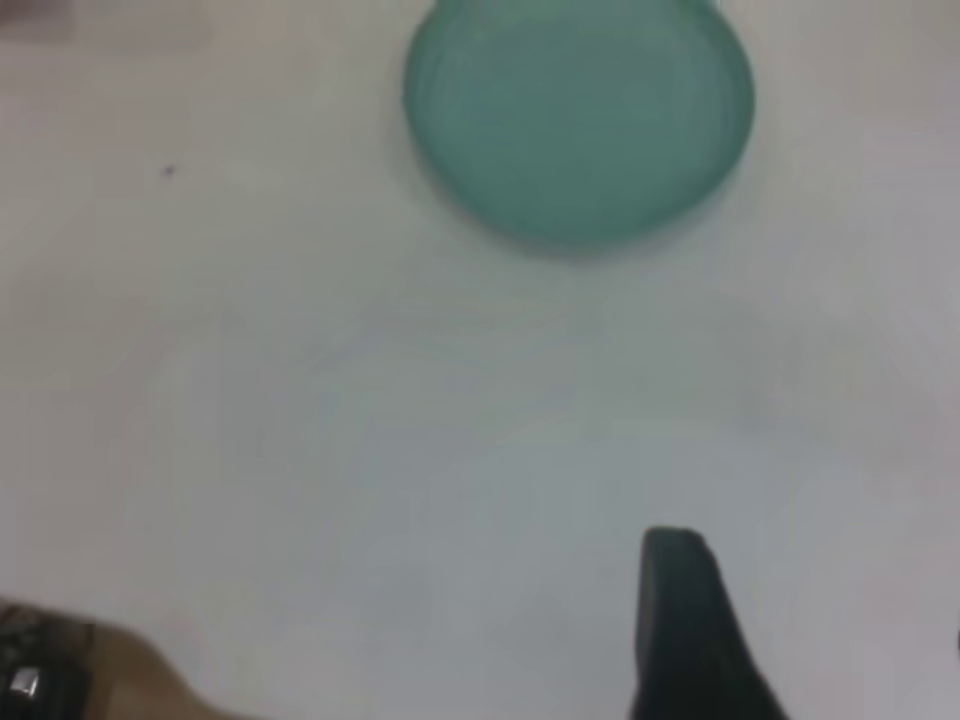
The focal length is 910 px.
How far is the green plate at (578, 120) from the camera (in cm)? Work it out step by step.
Physical span ≈ 19.9 cm
Opposite edges: (410, 124), (752, 124)
Apparent span = 752 − 410 = 342 px
Distance = focal length × physical span / apparent span = 910 × 19.9 / 342 = 53.0 cm
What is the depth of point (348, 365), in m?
0.50
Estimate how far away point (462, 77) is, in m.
0.56
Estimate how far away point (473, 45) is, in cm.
56.8
